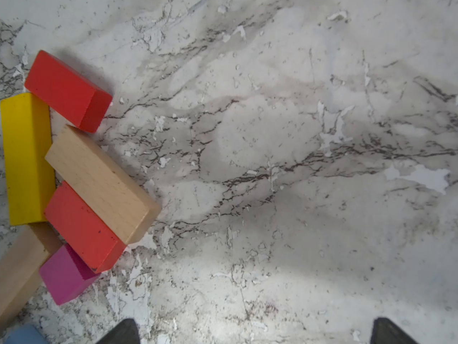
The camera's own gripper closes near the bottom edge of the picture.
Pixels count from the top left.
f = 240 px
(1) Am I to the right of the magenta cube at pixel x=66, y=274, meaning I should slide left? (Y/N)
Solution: Y
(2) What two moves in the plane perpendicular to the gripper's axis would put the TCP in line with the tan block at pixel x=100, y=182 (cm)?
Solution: Move the gripper 10cm left and 2cm up.
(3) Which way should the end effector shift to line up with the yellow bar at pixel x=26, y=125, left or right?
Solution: Confirmed: left.
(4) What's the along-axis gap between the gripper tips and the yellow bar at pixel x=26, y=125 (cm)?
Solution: Looks like 12cm.
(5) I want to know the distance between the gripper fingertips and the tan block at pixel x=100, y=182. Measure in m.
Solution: About 0.14m from the tan block at pixel x=100, y=182.
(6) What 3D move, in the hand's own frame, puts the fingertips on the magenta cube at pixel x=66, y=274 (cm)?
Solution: Move 13cm left, 3cm down and 7cm forward.
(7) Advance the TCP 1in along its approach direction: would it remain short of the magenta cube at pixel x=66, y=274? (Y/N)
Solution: Y
